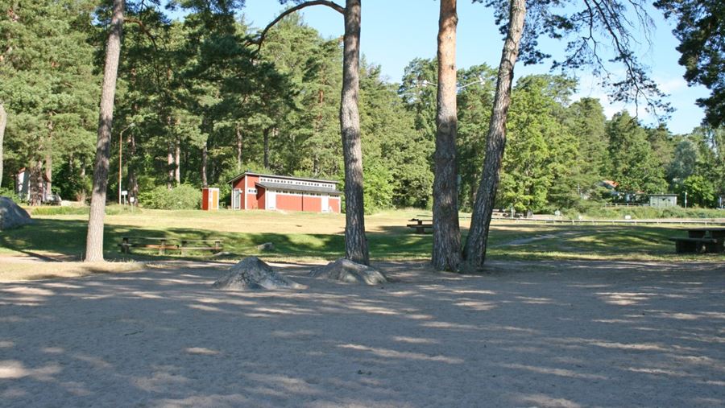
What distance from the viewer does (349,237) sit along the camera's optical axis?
14.9 metres

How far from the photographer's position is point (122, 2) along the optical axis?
16.4 m

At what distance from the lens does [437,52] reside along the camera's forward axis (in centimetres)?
1540

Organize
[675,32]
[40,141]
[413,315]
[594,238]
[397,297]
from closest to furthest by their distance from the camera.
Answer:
[413,315]
[397,297]
[675,32]
[594,238]
[40,141]

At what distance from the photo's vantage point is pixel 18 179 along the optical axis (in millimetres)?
67000

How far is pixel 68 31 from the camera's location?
44.4 meters

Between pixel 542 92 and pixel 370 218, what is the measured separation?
2443 centimetres

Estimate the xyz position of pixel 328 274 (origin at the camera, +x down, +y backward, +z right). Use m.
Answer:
(1.47, -12.86, -0.72)

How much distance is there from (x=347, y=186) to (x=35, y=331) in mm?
8773

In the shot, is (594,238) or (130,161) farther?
(130,161)

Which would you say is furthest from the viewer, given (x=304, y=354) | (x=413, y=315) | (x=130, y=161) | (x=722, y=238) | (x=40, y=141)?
(x=130, y=161)

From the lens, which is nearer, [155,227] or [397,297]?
[397,297]

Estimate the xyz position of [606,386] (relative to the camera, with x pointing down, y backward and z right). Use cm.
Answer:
(141, -471, 187)

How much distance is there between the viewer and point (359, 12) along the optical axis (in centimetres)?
1523

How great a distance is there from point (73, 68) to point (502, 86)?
44.1 m

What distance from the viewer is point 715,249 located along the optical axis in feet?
74.0

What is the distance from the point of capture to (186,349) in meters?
5.95

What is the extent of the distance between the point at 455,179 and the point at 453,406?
11.3m

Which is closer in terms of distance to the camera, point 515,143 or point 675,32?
point 675,32

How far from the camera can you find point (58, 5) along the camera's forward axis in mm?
47250

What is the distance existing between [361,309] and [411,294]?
2.05 metres

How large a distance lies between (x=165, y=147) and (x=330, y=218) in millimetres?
21802

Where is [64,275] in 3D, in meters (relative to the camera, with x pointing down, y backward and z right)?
(1.59, -13.63, -6.63)
